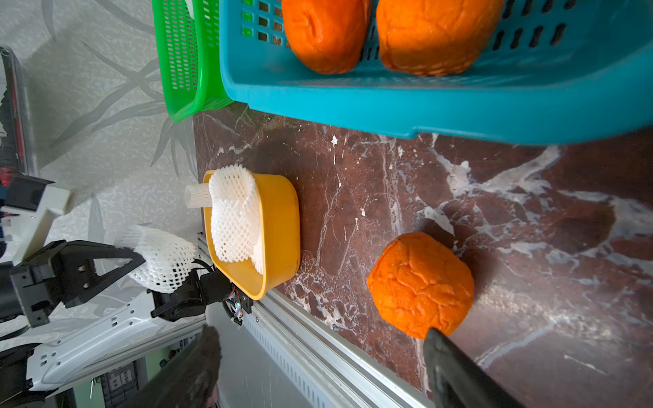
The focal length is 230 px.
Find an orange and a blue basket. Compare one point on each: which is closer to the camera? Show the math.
Orange: at (420, 282), depth ≈ 14.3 cm
Blue basket: at (558, 82), depth ≈ 5.7 cm
Compare the depths: 5.7 < 14.3
Closer: blue basket
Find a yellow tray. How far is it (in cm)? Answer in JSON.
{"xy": [277, 194], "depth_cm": 28.6}
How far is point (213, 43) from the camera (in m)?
0.281
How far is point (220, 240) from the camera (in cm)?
30.3
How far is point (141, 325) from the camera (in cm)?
41.3
